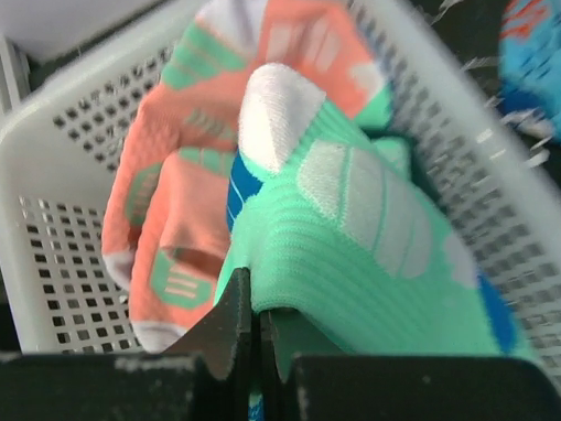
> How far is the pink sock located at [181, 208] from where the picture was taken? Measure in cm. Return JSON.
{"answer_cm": 24.4}
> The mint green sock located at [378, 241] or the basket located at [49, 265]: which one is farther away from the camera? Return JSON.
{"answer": "basket"}
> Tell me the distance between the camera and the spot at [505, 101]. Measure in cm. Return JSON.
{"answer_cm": 30.9}
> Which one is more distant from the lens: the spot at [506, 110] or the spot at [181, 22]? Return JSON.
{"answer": "spot at [506, 110]"}
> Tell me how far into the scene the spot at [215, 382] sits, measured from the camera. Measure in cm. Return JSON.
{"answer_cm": 4.1}
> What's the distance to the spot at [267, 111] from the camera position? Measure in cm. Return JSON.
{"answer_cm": 14.6}
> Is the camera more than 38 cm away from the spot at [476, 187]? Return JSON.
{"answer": false}
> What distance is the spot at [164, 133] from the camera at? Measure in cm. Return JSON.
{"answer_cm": 28.9}
